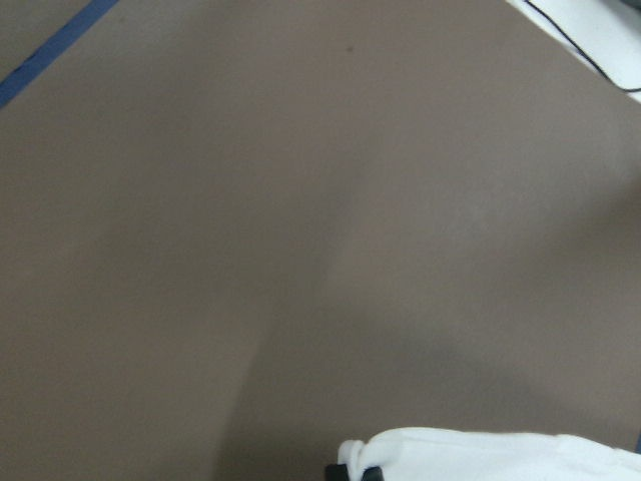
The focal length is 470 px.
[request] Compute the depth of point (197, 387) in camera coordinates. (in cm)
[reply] It's roughly 21.7 cm from the lens.
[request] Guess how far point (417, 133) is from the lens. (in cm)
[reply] It's roughly 28.4 cm from the lens.
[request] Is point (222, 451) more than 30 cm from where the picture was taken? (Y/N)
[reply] N.
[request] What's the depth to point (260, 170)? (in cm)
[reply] Close to 25.2 cm.
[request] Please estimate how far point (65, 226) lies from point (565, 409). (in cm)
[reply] It's about 28.3 cm.
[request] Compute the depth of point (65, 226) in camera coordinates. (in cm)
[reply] 21.9 cm from the camera.
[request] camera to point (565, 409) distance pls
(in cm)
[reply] Roughly 26.6 cm from the viewpoint.
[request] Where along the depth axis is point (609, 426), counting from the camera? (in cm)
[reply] Estimated at 27.1 cm.
